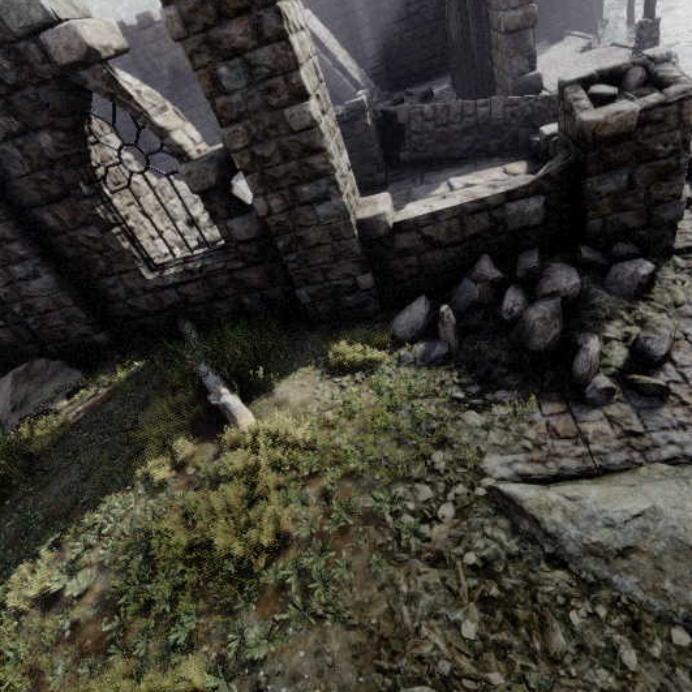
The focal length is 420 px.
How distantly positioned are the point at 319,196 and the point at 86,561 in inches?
212

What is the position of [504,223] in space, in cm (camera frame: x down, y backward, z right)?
(-194, -641, 253)

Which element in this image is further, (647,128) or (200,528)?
(647,128)

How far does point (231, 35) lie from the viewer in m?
5.05

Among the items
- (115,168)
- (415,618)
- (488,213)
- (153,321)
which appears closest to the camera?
(415,618)

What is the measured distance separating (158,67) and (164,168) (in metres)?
4.09

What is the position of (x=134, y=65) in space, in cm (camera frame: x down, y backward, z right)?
(-1186, -1811, -886)

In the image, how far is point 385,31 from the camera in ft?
66.7

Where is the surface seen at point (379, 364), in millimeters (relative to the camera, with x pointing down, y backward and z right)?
(272, -6280, 531)

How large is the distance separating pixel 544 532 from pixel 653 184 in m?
5.02

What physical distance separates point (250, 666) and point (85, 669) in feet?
5.33

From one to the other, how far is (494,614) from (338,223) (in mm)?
5284

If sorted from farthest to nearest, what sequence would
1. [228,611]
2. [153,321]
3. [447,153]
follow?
[447,153], [153,321], [228,611]

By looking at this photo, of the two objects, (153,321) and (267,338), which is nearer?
(267,338)

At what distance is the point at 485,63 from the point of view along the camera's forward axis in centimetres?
1395

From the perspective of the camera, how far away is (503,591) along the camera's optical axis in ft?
11.8

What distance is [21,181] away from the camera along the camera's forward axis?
22.5ft

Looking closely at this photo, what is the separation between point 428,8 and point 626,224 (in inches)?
779

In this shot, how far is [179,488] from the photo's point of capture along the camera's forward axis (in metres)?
5.27

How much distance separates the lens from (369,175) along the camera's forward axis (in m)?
10.8

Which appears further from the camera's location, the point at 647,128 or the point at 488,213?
the point at 488,213

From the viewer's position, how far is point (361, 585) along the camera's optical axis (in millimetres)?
3878

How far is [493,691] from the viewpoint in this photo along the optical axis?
3084mm
